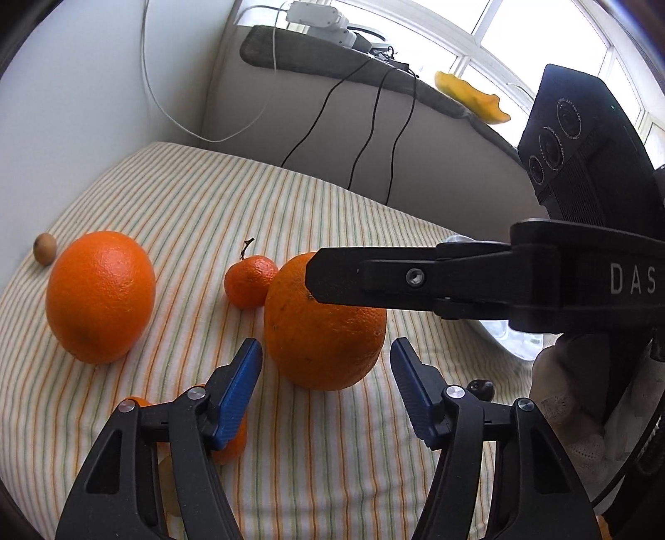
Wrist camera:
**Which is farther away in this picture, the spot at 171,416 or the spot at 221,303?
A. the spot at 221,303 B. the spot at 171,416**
A

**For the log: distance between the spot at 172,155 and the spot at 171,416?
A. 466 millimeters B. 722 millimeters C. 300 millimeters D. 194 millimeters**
C

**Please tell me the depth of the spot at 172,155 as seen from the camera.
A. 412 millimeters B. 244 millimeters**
B

